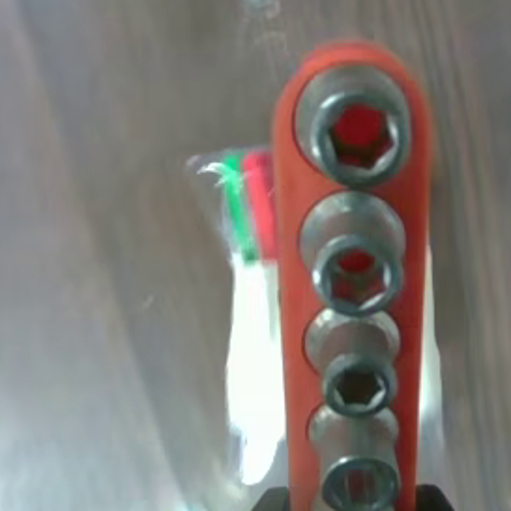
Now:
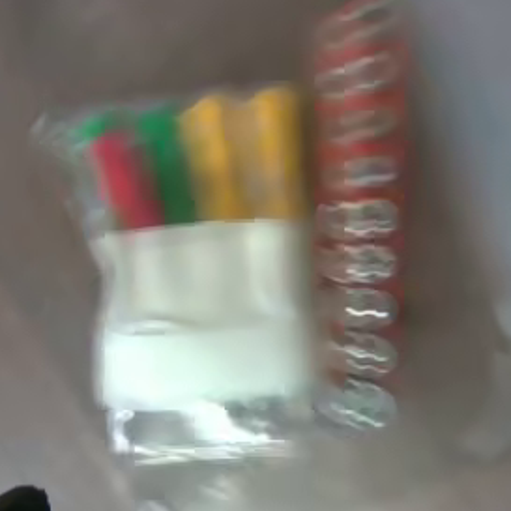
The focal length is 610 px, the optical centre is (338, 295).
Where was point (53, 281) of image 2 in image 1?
[166, 282]
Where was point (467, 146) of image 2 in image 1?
out of view
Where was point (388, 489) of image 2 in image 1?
out of view
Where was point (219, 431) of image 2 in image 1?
hidden
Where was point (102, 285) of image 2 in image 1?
[213, 295]
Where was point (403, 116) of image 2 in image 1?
out of view
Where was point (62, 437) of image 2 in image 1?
[132, 434]
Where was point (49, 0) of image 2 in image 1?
[237, 19]
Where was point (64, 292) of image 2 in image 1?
[174, 295]
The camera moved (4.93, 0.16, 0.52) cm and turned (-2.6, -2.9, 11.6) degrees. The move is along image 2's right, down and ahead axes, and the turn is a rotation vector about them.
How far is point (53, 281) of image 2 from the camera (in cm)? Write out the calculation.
In image 1: (166, 282)
Lens distortion: small
Without the rotation = (166, 282) rotated by (2.6, 2.9, -11.6) degrees = (197, 286)
Disparity in x = 197 - 53 = 144 px
Pixels from centre = 197 - 338 = -141 px
Depth = (focal length · move right - pixels from centre · move ahead) / disparity = (610 · 4.93 - (-141) · 0.52) / 144 = (3007.3 - (-73.32)) / 144 = 3080.62 / 144 = 21.4 cm
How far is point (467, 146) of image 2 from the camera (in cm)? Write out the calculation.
In image 1: out of view, so can't triangulate
Depth ≈ 19.8 cm
